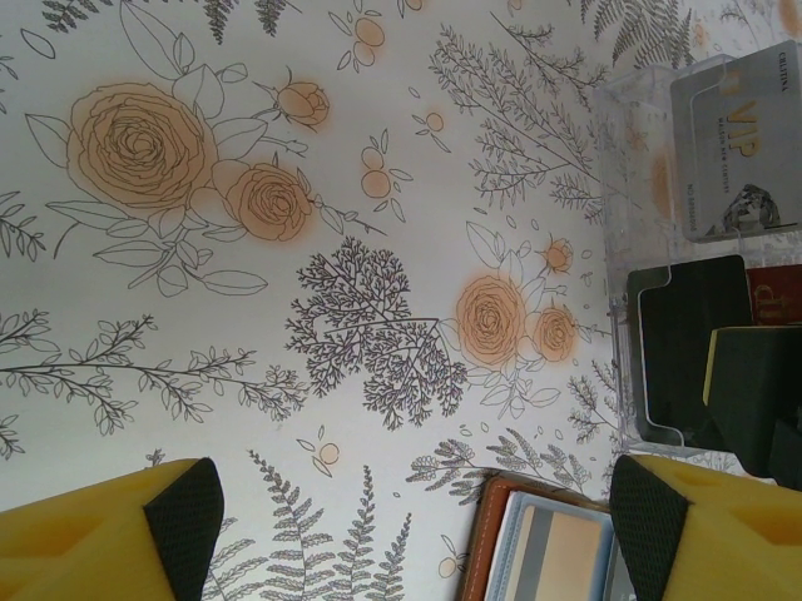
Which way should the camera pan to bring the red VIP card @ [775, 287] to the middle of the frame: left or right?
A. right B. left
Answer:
A
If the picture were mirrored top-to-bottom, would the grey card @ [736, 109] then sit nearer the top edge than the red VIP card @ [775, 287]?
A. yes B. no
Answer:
B
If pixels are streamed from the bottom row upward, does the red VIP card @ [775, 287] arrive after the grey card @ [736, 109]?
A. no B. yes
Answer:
A
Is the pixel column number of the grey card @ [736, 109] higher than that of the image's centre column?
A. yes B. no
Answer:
A
